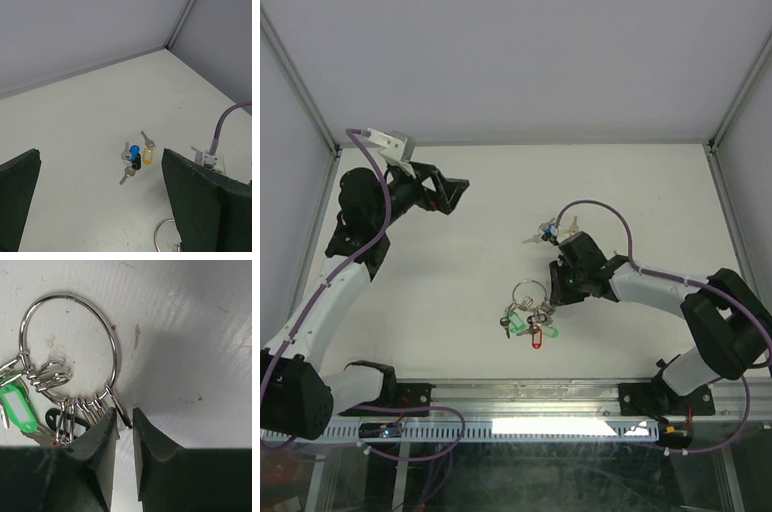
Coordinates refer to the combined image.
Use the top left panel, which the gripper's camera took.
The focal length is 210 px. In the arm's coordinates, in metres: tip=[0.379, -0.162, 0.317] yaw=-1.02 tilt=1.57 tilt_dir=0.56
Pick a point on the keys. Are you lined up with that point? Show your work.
Keys: at (135, 155)
Going straight down, the gripper lands at: (73, 240)
Gap right in the picture ≈ 0.132 m
Gap up in the picture ≈ 0.191 m
Picture right, in the arm's axes = (cos(yaw), sin(yaw)) = (cos(-1.02), sin(-1.02)) = (0.523, -0.852)
Picture up, in the arm's axes = (-sin(yaw), cos(yaw)) = (0.852, 0.523)
Move = gap right × picture right + gap up × picture up = 0.132 × (0.523, -0.852) + 0.191 × (0.852, 0.523) = (0.232, -0.013) m
Goal = tip + move = (0.379, -0.162) + (0.232, -0.013) = (0.611, -0.175) m
Distance to move = √(0.232² + (-0.013)²) = 0.232 m
Lined up (within 0.02 m)? 0.232 ≥ 0.02, so no
